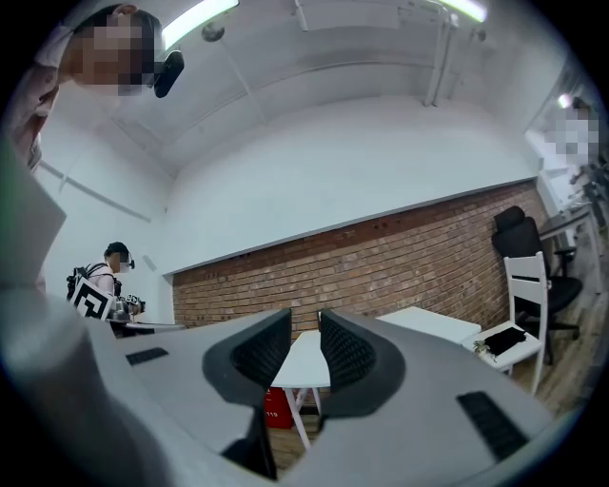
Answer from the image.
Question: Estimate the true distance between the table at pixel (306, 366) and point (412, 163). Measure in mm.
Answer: Around 1525 mm, point to point.

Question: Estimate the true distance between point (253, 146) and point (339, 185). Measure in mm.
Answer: Around 1151 mm, point to point.

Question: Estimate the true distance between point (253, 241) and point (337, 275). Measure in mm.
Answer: Around 677 mm, point to point.

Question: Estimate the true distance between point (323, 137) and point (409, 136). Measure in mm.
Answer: Around 855 mm, point to point.

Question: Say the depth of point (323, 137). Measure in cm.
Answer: 122.6 cm, roughly.

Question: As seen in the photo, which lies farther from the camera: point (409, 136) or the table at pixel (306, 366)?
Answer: Point (409, 136), it's more distant.

